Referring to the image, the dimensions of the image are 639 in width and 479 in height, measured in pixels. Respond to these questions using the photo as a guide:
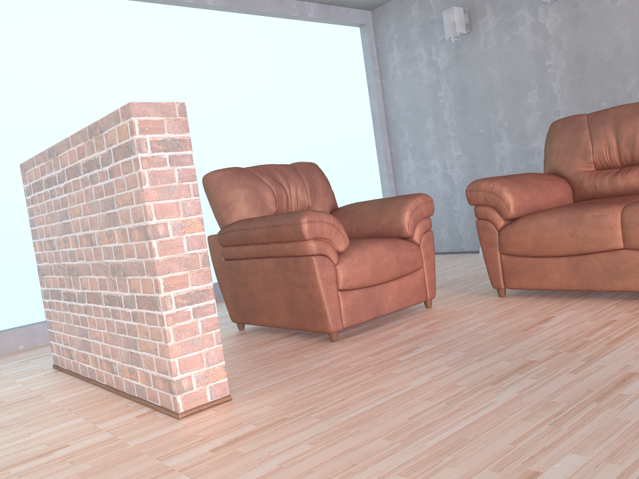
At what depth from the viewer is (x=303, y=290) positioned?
275 cm

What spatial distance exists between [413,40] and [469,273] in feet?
8.14

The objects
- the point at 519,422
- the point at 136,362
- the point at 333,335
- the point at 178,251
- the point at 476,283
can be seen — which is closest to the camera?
the point at 519,422

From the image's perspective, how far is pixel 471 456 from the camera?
1.41 m

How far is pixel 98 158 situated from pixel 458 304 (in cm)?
198

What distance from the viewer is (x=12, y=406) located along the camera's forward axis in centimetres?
242

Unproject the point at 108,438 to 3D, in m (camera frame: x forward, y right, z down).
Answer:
(1.89, -0.67, 0.63)

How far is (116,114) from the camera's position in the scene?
200cm

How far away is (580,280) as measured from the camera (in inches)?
112

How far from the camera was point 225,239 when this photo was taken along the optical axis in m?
3.10

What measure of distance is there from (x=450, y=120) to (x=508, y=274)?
256cm

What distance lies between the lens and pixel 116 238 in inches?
85.1

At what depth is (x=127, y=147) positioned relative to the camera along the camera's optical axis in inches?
77.6

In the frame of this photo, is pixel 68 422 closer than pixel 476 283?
Yes

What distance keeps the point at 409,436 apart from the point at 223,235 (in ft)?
5.87

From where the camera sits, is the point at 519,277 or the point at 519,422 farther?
the point at 519,277

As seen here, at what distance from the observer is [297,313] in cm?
284

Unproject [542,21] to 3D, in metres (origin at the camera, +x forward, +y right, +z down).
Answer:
(4.57, 1.73, -1.69)

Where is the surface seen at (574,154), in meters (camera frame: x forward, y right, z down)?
(3.48, 1.51, -0.50)

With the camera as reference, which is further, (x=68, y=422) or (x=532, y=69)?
(x=532, y=69)

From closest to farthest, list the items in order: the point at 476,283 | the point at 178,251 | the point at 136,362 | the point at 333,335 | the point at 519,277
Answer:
the point at 178,251 → the point at 136,362 → the point at 333,335 → the point at 519,277 → the point at 476,283

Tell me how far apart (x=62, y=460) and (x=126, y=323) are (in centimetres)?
57

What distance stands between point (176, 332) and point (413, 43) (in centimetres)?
437
